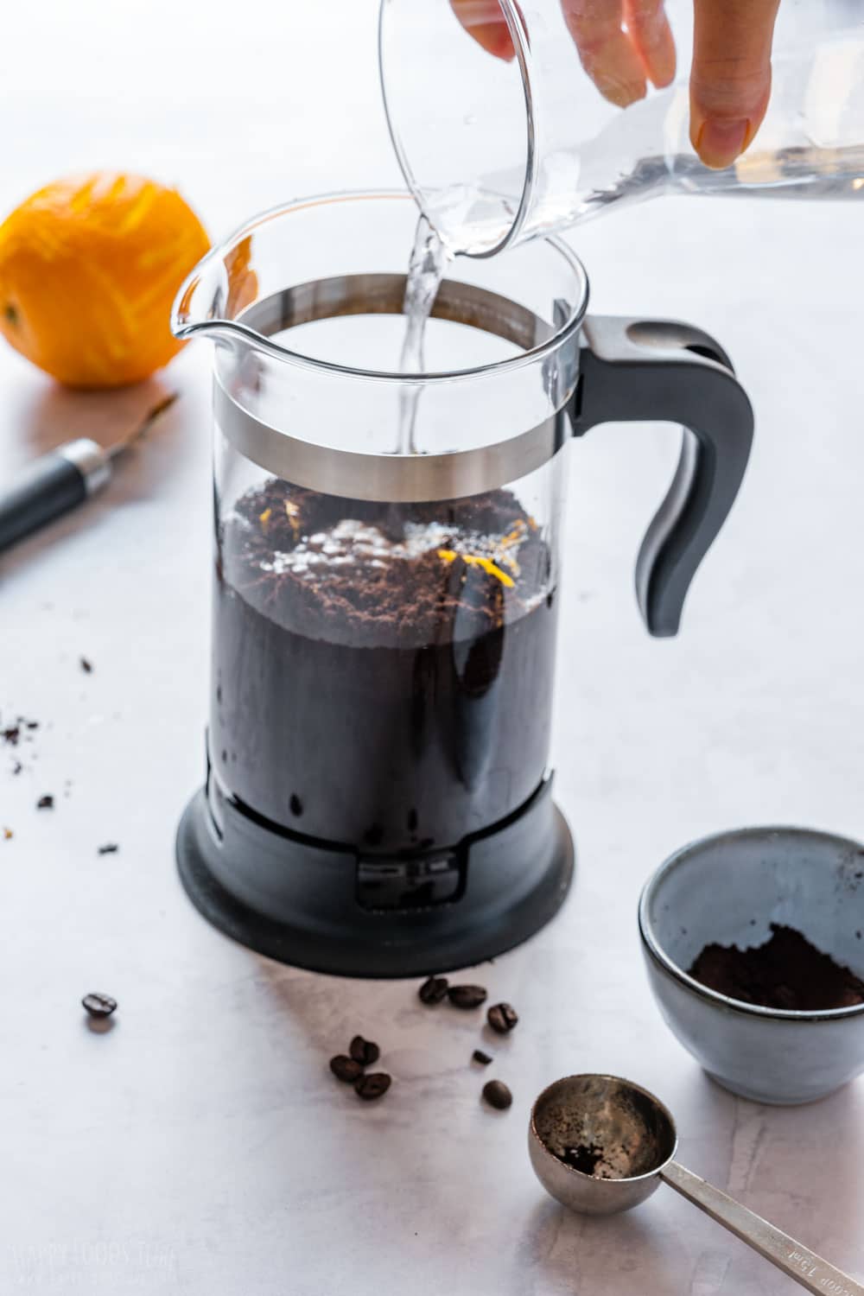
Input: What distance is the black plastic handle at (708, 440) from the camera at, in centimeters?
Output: 73.0 cm
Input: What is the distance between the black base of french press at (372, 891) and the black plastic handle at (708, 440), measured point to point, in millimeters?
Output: 164 mm
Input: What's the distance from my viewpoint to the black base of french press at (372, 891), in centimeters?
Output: 75.6 cm
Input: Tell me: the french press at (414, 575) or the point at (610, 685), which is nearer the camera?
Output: the french press at (414, 575)
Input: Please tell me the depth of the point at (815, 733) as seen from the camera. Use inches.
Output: 33.4 in
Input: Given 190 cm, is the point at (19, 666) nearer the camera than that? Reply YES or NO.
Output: YES
